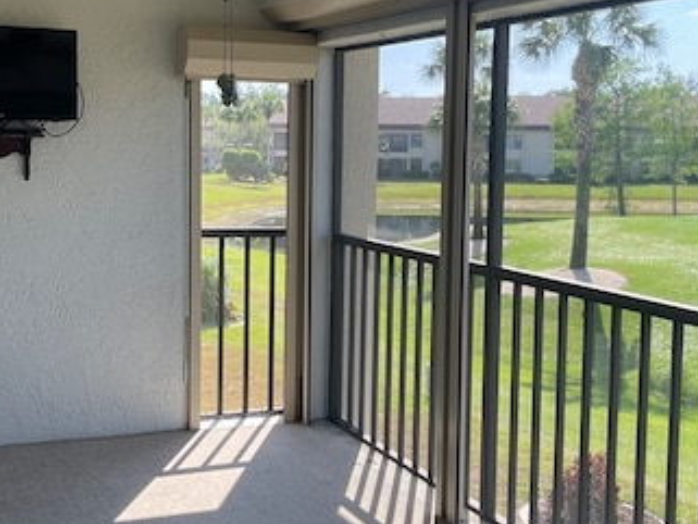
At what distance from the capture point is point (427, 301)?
4014mm

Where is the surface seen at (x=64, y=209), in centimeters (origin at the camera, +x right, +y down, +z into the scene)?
(-129, -24, 415)

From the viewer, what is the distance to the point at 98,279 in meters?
4.26

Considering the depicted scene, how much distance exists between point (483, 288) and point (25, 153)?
81.9 inches

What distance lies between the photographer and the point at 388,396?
14.2 ft

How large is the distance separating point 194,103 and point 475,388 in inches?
73.5

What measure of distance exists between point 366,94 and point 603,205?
162cm

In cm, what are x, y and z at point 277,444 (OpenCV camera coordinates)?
(-33, 84, 432)

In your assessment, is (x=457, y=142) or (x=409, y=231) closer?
(x=457, y=142)

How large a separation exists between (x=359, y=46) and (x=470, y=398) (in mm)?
1734

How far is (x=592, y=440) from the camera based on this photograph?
313cm

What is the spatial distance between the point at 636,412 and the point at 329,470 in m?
1.48

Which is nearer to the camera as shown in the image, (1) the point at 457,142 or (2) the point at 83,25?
(1) the point at 457,142

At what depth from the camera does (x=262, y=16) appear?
438 centimetres

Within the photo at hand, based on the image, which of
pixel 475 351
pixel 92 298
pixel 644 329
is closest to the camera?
pixel 644 329

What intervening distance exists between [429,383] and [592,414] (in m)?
1.05

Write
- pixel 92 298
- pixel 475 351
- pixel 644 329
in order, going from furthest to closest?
pixel 92 298 > pixel 475 351 > pixel 644 329

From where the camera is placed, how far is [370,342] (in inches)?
175

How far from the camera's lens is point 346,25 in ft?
13.3

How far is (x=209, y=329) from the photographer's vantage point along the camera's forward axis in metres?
4.54

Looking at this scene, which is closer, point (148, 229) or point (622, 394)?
point (622, 394)

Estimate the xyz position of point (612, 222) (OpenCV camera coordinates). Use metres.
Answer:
(0.81, -0.12, 2.95)

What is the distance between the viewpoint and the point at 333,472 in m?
3.98
